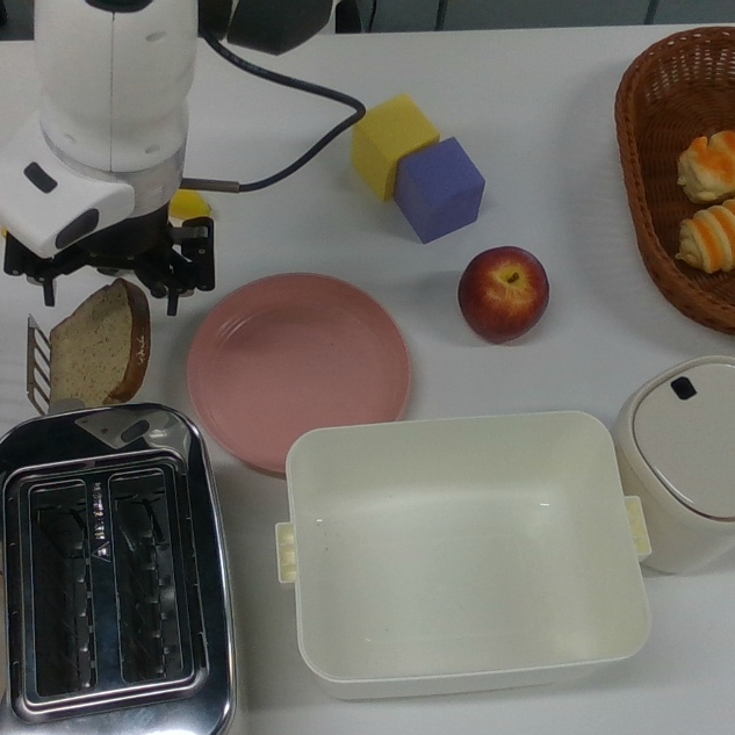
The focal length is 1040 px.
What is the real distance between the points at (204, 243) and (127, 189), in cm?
12.4
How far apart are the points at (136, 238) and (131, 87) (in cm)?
15.4
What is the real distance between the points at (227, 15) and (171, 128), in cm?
7.5
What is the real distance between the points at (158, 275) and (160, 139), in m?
0.169
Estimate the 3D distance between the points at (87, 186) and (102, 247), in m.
0.081
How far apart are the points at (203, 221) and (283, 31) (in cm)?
16.8
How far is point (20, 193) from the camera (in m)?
0.611
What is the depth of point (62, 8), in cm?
51.4
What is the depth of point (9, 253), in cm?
73.5
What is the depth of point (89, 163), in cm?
60.2
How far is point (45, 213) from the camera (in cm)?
60.9
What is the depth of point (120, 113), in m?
0.563
